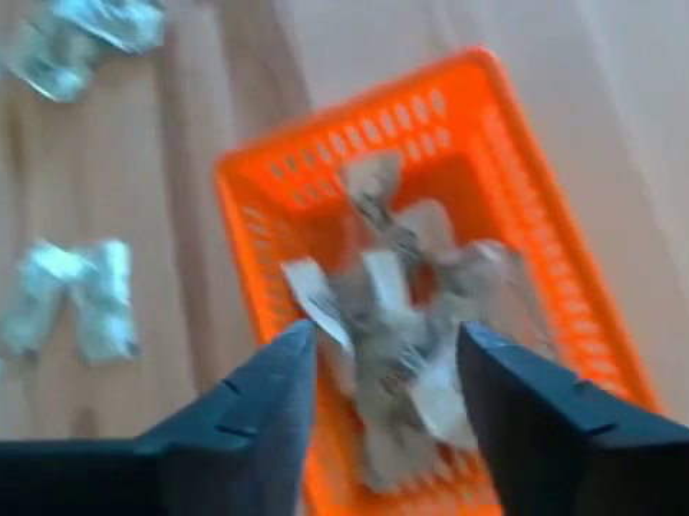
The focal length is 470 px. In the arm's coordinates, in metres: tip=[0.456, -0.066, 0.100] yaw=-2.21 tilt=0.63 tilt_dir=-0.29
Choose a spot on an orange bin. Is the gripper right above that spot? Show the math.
Orange bin: pixel (444, 115)
Spot straight below the gripper: (422, 349)
Error right in the image ~ 0.013 m
Error up in the image ~ 0.093 m
Image right, in the arm's axes = (cos(yaw), sin(yaw)) = (cos(-2.21), sin(-2.21)) = (-0.597, -0.803)
Image up, in the arm's axes = (-sin(yaw), cos(yaw)) = (0.803, -0.597)
Move = error right * image right + error up * image up = 0.013 * (-0.597, -0.803) + 0.093 * (0.803, -0.597) = (0.067, -0.066) m
Target = tip + move = (0.456, -0.066) + (0.067, -0.066) = (0.523, -0.132) m
Length of the move = sqrt(0.067**2 + (-0.066)**2) = 0.094 m
Lined up (within 0.02 m)? 0.094 >= 0.02, so no
